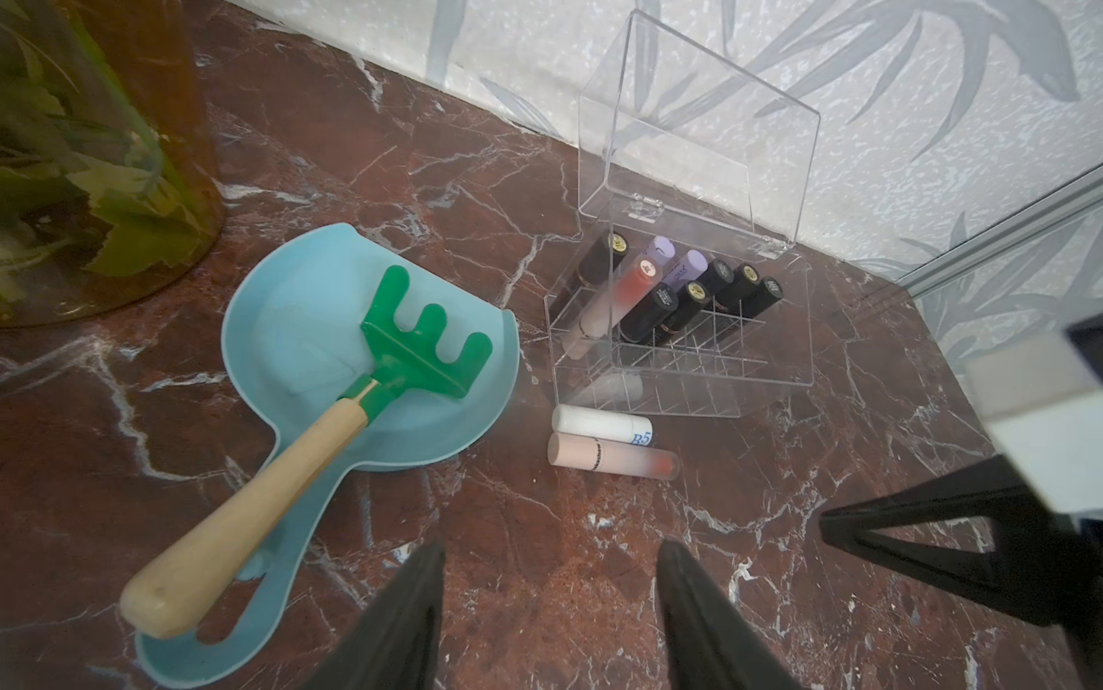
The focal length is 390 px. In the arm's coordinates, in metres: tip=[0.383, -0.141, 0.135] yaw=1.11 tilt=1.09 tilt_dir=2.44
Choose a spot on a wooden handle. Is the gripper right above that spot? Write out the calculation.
Wooden handle: at (259, 498)
Where the gripper would land: (444, 584)
Offset right in the picture: about -0.079 m
Offset up in the picture: about 0.021 m
Picture right, in the arm's axes = (cos(yaw), sin(yaw)) = (cos(1.11), sin(1.11)) = (0.445, 0.896)
Picture up, in the arm's axes = (-sin(yaw), cos(yaw)) = (-0.896, 0.445)
Move = offset right * picture right + offset up * picture up = -0.079 * (0.445, 0.896) + 0.021 * (-0.896, 0.445) = (-0.054, -0.061) m
Target = tip + move = (0.383, -0.141) + (-0.054, -0.061) = (0.329, -0.202) m
Distance to move = sqrt((-0.054)^2 + (-0.061)^2) = 0.081 m
Lined up (within 0.02 m)? 0.081 >= 0.02, so no
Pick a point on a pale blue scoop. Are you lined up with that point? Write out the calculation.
Pale blue scoop: at (285, 299)
Where the gripper would land: (444, 584)
Offset right in the picture: about -0.108 m
Offset up in the picture: about 0.127 m
Picture right, in the arm's axes = (cos(yaw), sin(yaw)) = (cos(1.11), sin(1.11)) = (0.445, 0.896)
Picture up, in the arm's axes = (-sin(yaw), cos(yaw)) = (-0.896, 0.445)
Move = offset right * picture right + offset up * picture up = -0.108 * (0.445, 0.896) + 0.127 * (-0.896, 0.445) = (-0.162, -0.040) m
Target = tip + move = (0.383, -0.141) + (-0.162, -0.040) = (0.221, -0.181) m
Distance to move = sqrt((-0.162)^2 + (-0.040)^2) = 0.167 m
Lined up (within 0.02 m)? 0.167 >= 0.02, so no
